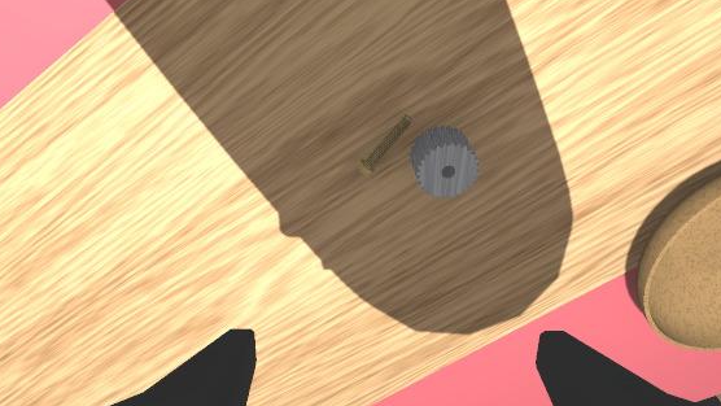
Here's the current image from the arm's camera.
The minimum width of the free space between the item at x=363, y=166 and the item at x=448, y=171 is 0.9 centimetres.
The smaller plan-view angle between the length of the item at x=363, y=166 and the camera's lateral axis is 51°.
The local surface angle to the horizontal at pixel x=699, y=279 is 23°.
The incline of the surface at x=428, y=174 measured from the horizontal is 0°.
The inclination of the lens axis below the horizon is 57°.
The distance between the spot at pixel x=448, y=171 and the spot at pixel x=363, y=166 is 4.6 centimetres.
